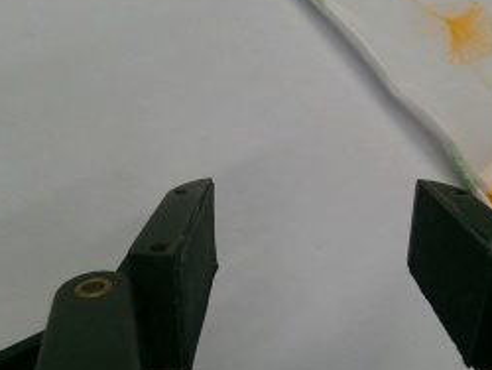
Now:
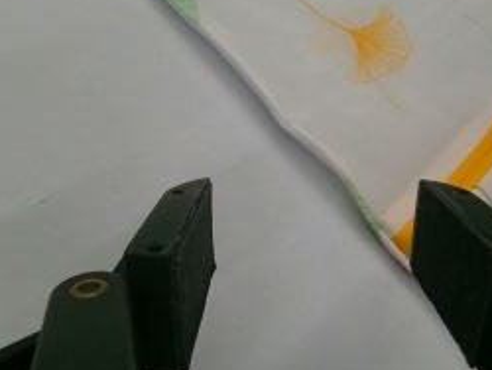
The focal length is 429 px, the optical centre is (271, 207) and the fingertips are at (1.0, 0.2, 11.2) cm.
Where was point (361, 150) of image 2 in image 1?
[460, 119]
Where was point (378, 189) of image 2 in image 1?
[476, 152]
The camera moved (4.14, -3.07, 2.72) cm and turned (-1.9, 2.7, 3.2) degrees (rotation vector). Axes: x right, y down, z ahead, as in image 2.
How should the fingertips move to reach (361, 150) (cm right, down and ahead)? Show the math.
Match in image 1: (460, 119)
Lens distortion: small
Corrected for the turn = (460, 119) rotated by (1.9, -2.7, -3.2) degrees = (432, 96)
Parallax in x = 432 - 361 = 71 px
Pixels from centre = 432 - 271 = 161 px
Depth = (focal length · move right - pixels from centre · move ahead) / parallax = (429 · 4.14 - 161 · 2.72) / 71 = (1776.06 - 437.92) / 71 = 1338.14 / 71 = 18.8 cm
Right of the camera = (x - centre x) · depth / focal length = (361 - 271) · 18.8 / 429 = 3.9 cm
Down from the camera = (y - centre y) · depth / focal length = (150 - 207) · 18.8 / 429 = -2.5 cm
From the fingertips = (right, down, depth) - fingertips = (3.9, -2.5, 18.8) - (1.0, 0.2, 11.2) = (2.9, -2.7, 7.6) cm
Would closing now pinch that exact spot? no
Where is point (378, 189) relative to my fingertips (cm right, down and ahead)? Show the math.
Match in image 1: (476, 152)
Lens distortion: small
Corrected for the turn = (476, 152) rotated by (1.9, -2.7, -3.2) degrees = (449, 128)
Parallax in x = 449 - 378 = 71 px
Pixels from centre = 449 - 271 = 178 px
Depth = (focal length · move right - pixels from centre · move ahead) / parallax = (429 · 4.14 - 178 · 2.72) / 71 = (1776.06 - 484.16) / 71 = 1291.9 / 71 = 18.2 cm
Right of the camera = (x - centre x) · depth / focal length = (378 - 271) · 18.2 / 429 = 4.5 cm
Down from the camera = (y - centre y) · depth / focal length = (189 - 207) · 18.2 / 429 = -0.8 cm
From the fingertips = (right, down, depth) - fingertips = (4.5, -0.8, 18.2) - (1.0, 0.2, 11.2) = (3.5, -1.0, 7.0) cm
Would closing now pinch that exact spot? no
